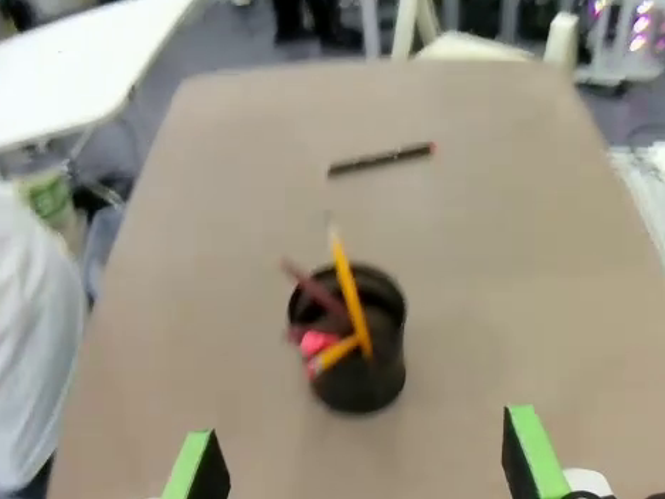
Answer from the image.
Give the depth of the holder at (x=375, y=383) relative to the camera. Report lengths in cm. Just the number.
35.9

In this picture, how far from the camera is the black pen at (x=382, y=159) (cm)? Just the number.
59.7

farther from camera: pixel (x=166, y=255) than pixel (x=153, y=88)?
no

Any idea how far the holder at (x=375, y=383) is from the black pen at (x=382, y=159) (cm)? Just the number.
31.3

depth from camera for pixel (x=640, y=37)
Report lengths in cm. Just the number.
226.1

